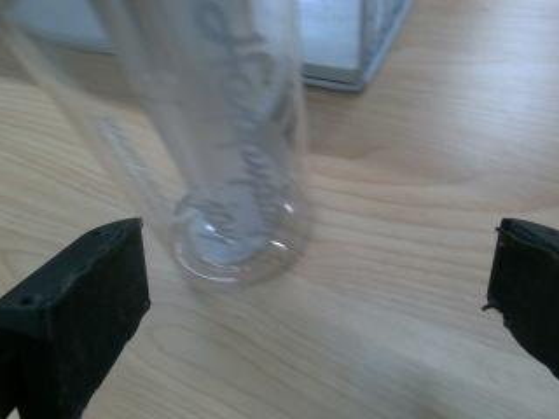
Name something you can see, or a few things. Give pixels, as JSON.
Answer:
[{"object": "cup", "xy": [213, 138]}]

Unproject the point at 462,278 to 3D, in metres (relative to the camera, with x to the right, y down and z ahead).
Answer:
(0.077, 0.029, 0.159)

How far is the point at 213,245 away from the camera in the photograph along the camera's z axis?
179 mm

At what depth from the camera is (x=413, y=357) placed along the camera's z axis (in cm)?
14.4

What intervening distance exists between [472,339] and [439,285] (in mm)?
24

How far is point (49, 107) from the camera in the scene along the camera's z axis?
27.2cm

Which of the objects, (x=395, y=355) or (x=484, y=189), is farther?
(x=484, y=189)

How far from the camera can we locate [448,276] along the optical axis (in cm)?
16.0

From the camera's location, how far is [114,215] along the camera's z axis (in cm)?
20.2

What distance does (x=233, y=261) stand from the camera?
0.577ft

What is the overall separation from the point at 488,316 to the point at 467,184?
2.67 inches

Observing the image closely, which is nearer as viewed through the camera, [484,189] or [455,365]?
[455,365]

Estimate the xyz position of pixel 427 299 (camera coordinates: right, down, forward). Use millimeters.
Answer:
(61, 37, 156)

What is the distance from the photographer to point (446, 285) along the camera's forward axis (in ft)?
0.52

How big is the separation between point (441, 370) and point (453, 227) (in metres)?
0.07

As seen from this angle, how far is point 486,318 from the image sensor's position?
147 millimetres

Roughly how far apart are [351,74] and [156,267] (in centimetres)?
15.8
